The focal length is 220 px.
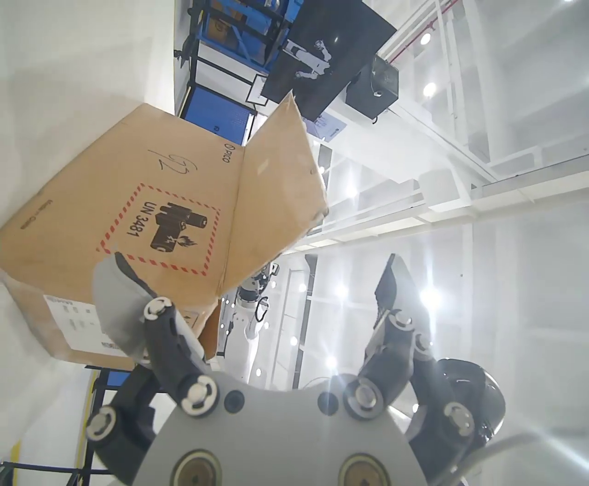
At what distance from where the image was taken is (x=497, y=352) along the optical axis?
127.00 inches

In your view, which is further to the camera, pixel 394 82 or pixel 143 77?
pixel 394 82

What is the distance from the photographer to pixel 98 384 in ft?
7.535

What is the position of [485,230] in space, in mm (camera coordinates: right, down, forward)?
(3915, -309, 4029)

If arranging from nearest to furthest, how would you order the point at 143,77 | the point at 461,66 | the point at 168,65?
the point at 143,77 < the point at 168,65 < the point at 461,66

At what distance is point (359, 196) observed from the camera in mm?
5630

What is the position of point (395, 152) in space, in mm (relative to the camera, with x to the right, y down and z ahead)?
(2028, -1681, 3832)

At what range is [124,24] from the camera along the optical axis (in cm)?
17.7

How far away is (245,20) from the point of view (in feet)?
7.197

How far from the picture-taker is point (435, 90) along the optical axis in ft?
13.854

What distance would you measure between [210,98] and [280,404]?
4135 millimetres

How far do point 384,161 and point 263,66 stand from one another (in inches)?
104.42

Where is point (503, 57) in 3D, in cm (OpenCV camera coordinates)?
(394.6, -336.7, 339.2)

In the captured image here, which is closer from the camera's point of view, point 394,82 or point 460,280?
point 394,82

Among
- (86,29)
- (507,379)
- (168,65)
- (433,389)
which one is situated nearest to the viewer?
(433,389)

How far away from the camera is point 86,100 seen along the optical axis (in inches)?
6.57

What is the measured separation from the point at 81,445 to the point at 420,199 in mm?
6501

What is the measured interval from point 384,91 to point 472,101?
95.30 inches

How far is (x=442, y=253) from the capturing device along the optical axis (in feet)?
14.572

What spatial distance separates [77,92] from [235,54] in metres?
3.526

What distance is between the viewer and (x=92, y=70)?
0.523 ft

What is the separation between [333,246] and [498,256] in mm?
3612

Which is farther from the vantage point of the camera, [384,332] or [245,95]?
[245,95]
